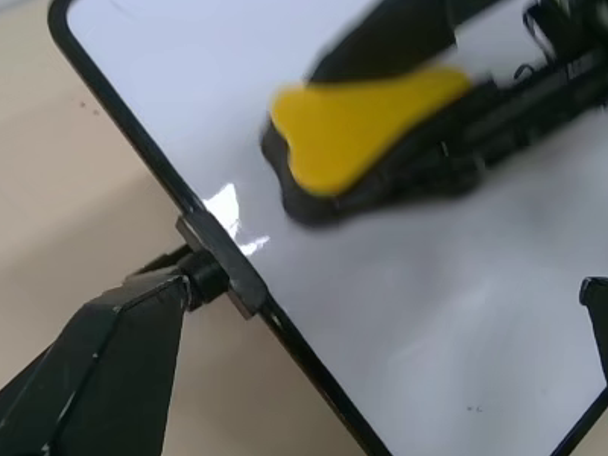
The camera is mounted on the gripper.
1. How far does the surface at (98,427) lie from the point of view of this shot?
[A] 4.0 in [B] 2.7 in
[B]
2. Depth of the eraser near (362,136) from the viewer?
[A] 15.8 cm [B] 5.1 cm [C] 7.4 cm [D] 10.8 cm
[A]
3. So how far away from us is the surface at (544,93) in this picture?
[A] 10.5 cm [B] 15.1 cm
[B]
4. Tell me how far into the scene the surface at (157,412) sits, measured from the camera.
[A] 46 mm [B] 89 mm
[B]
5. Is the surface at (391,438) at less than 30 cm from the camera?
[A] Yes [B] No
[A]
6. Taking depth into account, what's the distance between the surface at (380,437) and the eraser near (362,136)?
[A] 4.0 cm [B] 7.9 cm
[B]
